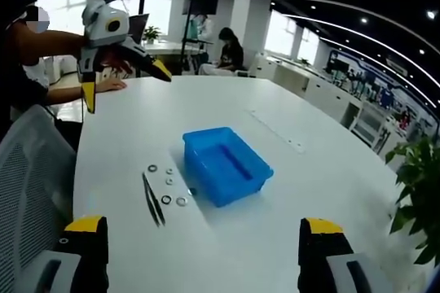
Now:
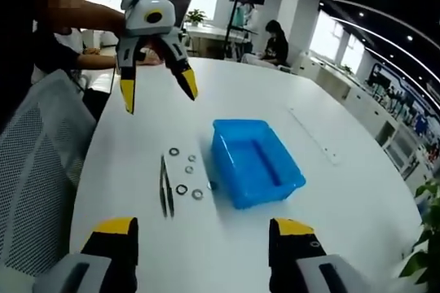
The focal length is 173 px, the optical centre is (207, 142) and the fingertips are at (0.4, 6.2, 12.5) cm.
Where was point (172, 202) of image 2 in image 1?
[161, 212]
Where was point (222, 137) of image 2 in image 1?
[192, 148]
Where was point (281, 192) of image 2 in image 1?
[254, 185]
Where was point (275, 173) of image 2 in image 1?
[246, 170]
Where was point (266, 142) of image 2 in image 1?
[233, 145]
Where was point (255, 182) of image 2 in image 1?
[229, 181]
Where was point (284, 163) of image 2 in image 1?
[252, 161]
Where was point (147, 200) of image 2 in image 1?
[139, 214]
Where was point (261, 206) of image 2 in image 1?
[240, 201]
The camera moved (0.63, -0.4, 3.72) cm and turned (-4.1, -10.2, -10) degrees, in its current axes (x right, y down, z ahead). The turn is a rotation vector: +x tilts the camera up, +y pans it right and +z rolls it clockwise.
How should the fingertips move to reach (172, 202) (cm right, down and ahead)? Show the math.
Match in image 1: (161, 212)
Lens distortion: too large to triangulate
Depth by eye ≈ 24.3 cm
Right of the camera ≈ -5.1 cm
Down from the camera ≈ 9.0 cm
Offset = (right, down, depth) - fingertips = (-5.1, 9.0, 24.3) - (0.4, 6.2, 12.5) = (-5.5, 2.8, 11.8) cm
Between the fingers? no
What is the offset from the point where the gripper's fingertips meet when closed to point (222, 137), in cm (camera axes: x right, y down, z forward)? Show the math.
Match in image 1: (192, 148)
Lens distortion: small
Corrected for the turn = (192, 148) rotated by (4.1, 10.2, 10) degrees = (223, 136)
Shift in x = 223 - 222 = 1 px, too small to triangulate
Depth by eye ≈ 29.2 cm
Right of the camera = (x - centre x) × depth / focal length = (222 - 207) × 29.2 / 173 = 2.5 cm
Down from the camera = (y - centre y) × depth / focal length = (137 - 142) × 29.2 / 173 = -0.8 cm
Offset = (right, down, depth) - fingertips = (2.5, -0.8, 29.2) - (0.4, 6.2, 12.5) = (2.1, -7.0, 16.7) cm
Between the fingers? no
